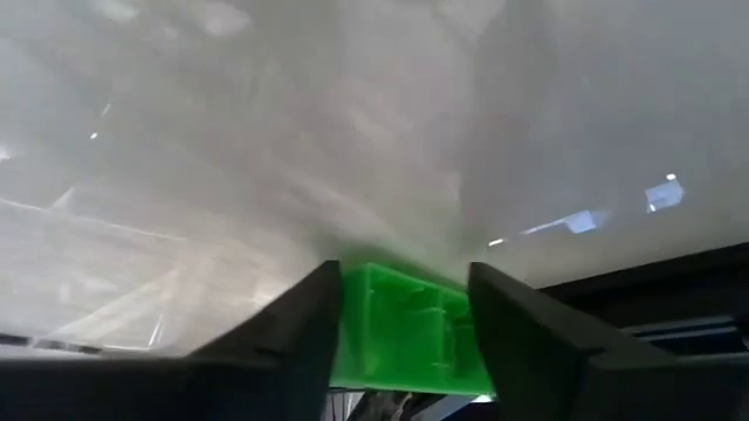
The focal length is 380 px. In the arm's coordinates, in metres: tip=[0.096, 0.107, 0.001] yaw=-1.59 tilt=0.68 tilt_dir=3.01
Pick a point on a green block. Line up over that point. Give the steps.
Green block: pixel (404, 333)
Spot straight below the gripper: (409, 274)
Offset right in the picture ≈ 0.000 m
Offset up in the picture ≈ -0.004 m
Picture right, in the arm's axes = (cos(yaw), sin(yaw)) = (cos(-1.59), sin(-1.59)) = (-0.019, -1.000)
Picture up, in the arm's axes = (-sin(yaw), cos(yaw)) = (1.000, -0.019)
Move = offset right * picture right + offset up * picture up = 0.000 * (-0.019, -1.000) + (-0.004) * (1.000, -0.019) = (-0.004, 0.000) m
Target = tip + move = (0.096, 0.107) + (-0.004, 0.000) = (0.092, 0.107) m
Distance to move = sqrt((-0.004)^2 + 0.000^2) = 0.004 m
Lined up before the move (within 0.02 m)? 0.004 < 0.02, so yes
